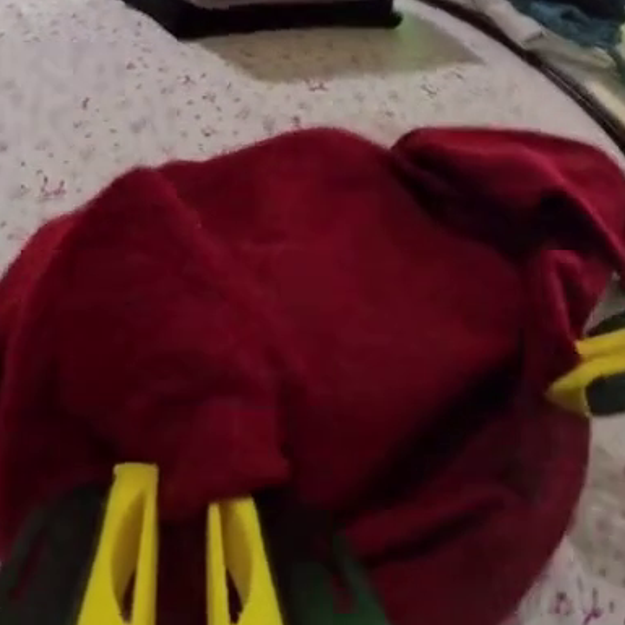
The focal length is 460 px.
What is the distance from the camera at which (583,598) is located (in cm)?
24.4

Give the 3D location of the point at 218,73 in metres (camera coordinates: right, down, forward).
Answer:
(-0.089, -0.278, 0.505)

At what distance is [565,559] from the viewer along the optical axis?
0.26m

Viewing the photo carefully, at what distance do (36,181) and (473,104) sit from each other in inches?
20.43

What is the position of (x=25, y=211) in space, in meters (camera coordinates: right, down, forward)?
(-0.224, -0.098, 0.332)

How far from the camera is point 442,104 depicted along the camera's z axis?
56.1cm

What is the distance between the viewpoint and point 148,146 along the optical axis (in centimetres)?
40.1

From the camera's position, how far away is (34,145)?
0.39m

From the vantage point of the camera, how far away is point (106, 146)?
15.57 inches

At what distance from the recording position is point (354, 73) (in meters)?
0.56

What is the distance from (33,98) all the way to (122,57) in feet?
0.41

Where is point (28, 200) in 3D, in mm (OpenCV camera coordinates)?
(-226, -110, 341)

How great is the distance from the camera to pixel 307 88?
512mm

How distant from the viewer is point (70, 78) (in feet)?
1.56

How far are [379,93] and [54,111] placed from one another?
355mm
